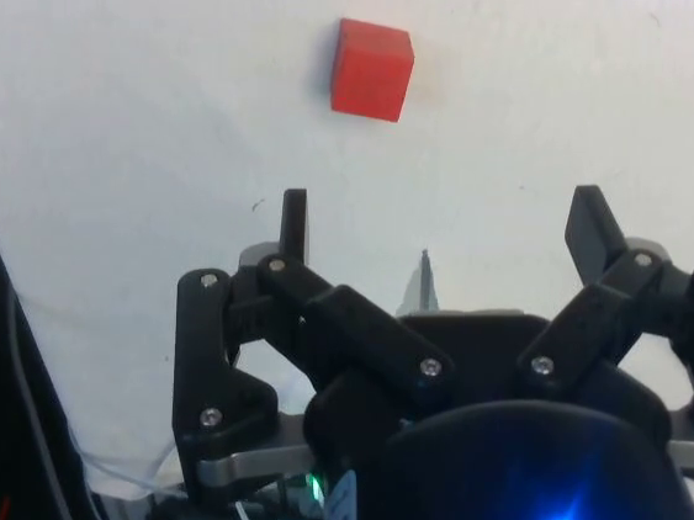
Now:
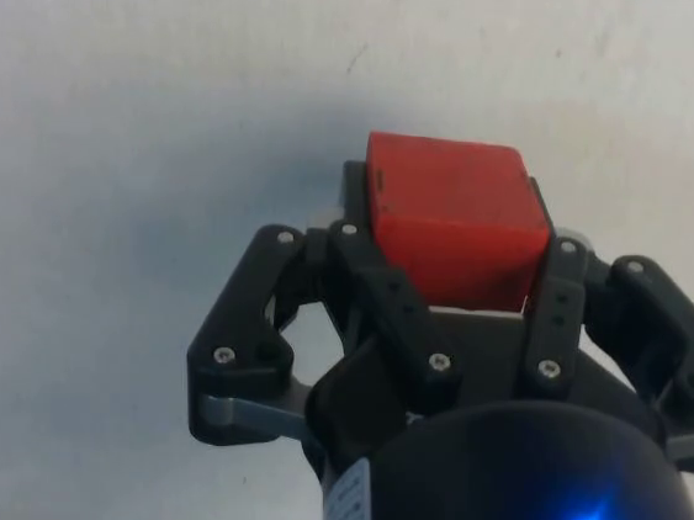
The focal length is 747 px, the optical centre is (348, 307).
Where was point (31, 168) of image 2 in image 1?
[153, 88]
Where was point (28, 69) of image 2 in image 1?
[156, 28]
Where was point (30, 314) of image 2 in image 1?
[147, 186]
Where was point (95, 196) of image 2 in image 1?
[189, 105]
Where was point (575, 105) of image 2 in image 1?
[466, 42]
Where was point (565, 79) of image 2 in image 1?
[458, 26]
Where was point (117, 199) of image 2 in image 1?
[202, 107]
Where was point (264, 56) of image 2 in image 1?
[286, 17]
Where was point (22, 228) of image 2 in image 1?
[146, 127]
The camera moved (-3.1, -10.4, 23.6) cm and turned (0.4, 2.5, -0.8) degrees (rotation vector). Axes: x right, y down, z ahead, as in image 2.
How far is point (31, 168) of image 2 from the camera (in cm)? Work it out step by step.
In image 1: (153, 88)
Lens distortion: small
Without the rotation = (153, 88) rotated by (-0.4, -2.5, 0.8) degrees = (121, 88)
Disparity in x = 121 - 31 = 90 px
Pixels from centre = 121 - 348 = -227 px
Depth = (focal length × move right - pixels from centre × move ahead) / disparity = (747 × (-3.1) - (-227) × 23.6) / 90 = (-2315.7 - (-5357.2)) / 90 = 3041.5 / 90 = 33.8 cm
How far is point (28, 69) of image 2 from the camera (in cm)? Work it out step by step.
In image 1: (156, 28)
Lens distortion: small
Without the rotation = (156, 28) rotated by (-0.4, -2.5, 0.8) degrees = (125, 28)
Disparity in x = 125 - 28 = 97 px
Pixels from centre = 125 - 348 = -223 px
Depth = (focal length × move right - pixels from centre × move ahead) / disparity = (747 × (-3.1) - (-223) × 23.6) / 97 = (-2315.7 - (-5262.8)) / 97 = 2947.1 / 97 = 30.4 cm
